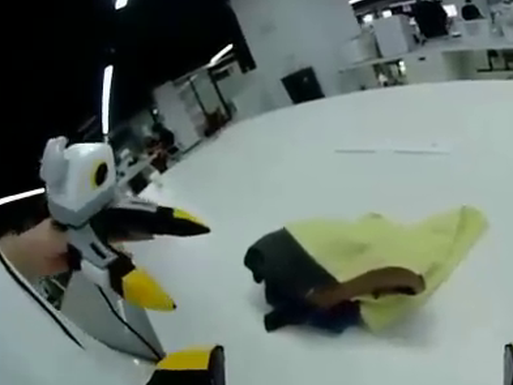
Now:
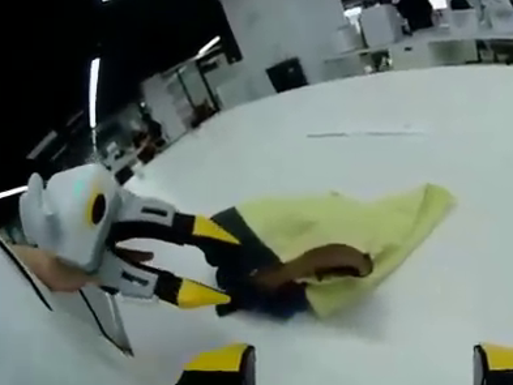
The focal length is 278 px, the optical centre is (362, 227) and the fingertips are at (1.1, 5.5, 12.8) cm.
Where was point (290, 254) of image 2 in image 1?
[347, 275]
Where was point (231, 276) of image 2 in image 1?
[284, 294]
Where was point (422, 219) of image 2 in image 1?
[459, 240]
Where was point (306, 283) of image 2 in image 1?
[360, 301]
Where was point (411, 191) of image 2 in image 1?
[448, 213]
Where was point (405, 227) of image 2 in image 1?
[445, 247]
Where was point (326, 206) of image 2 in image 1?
[376, 230]
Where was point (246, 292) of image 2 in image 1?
[296, 308]
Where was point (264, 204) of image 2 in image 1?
[315, 226]
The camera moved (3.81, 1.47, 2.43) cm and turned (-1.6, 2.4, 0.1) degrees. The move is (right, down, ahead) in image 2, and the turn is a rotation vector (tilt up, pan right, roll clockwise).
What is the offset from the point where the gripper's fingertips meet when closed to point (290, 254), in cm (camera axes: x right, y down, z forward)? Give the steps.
Match in image 1: (347, 275)
Lens distortion: small
Without the rotation = (347, 275) rotated by (1.6, -2.4, -0.1) degrees = (335, 267)
Disparity in x = 335 - 290 = 45 px
Pixels from centre = 335 - 362 = -27 px
Depth = (focal length * move right - pixels from centre * move ahead) / disparity = (278 * 3.81 - (-27) * 2.43) / 45 = (1059.18 - (-65.61)) / 45 = 1124.79 / 45 = 25.0 cm
Right of the camera ~ -6.7 cm
Down from the camera ~ 2.5 cm
Offset = (right, down, depth) - fingertips = (-6.7, 2.5, 25.0) - (1.1, 5.5, 12.8) = (-7.8, -3.0, 12.2) cm
Would the fingertips close on that exact spot? no
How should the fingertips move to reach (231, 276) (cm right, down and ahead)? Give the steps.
Match in image 1: (284, 294)
Lens distortion: too large to triangulate
Estimated depth ~ 25.9 cm
Right of the camera ~ -13.4 cm
Down from the camera ~ 5.0 cm
Offset = (right, down, depth) - fingertips = (-13.4, 5.0, 25.9) - (1.1, 5.5, 12.8) = (-14.5, -0.5, 13.1) cm
Would the fingertips close on that exact spot? no
